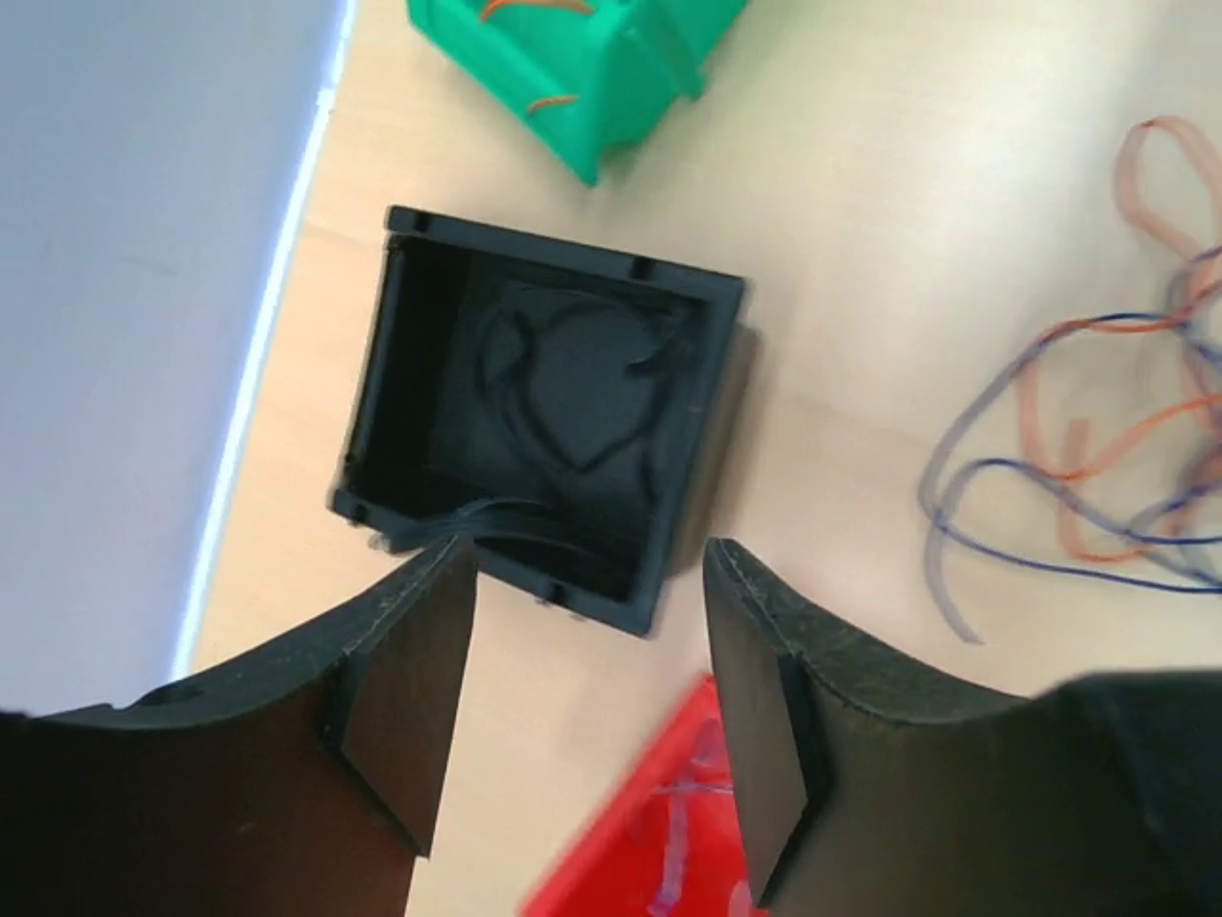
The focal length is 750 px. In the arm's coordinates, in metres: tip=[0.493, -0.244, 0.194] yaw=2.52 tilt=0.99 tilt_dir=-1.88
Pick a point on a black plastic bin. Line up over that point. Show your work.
Black plastic bin: at (541, 390)
Going straight down, the gripper lands at: (777, 518)
Offset right in the picture ≈ -0.104 m
Offset up in the picture ≈ 0.058 m
Picture right, in the arm's axes = (cos(yaw), sin(yaw)) = (cos(2.52), sin(2.52)) = (-0.813, 0.582)
Picture up, in the arm's axes = (-sin(yaw), cos(yaw)) = (-0.582, -0.813)
Move = offset right · picture right + offset up · picture up = -0.104 · (-0.813, 0.582) + 0.058 · (-0.582, -0.813) = (0.051, -0.108) m
Target = tip + move = (0.493, -0.244) + (0.051, -0.108) = (0.544, -0.352) m
Length of the move = √(0.051² + (-0.108)²) = 0.119 m
Lined up before moving (within 0.02 m)? 0.119 ≥ 0.02, so no
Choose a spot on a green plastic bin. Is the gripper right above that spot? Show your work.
Green plastic bin: at (592, 77)
Going straight down, the gripper lands at: (777, 518)
Offset right in the picture ≈ -0.043 m
Offset up in the picture ≈ 0.153 m
Picture right, in the arm's axes = (cos(yaw), sin(yaw)) = (cos(2.52), sin(2.52)) = (-0.813, 0.582)
Picture up, in the arm's axes = (-sin(yaw), cos(yaw)) = (-0.582, -0.813)
Move = offset right · picture right + offset up · picture up = -0.043 · (-0.813, 0.582) + 0.153 · (-0.582, -0.813) = (-0.054, -0.149) m
Target = tip + move = (0.493, -0.244) + (-0.054, -0.149) = (0.439, -0.393) m
Length of the move = √((-0.054)² + (-0.149)²) = 0.158 m
Lined up (within 0.02 m)? 0.158 ≥ 0.02, so no
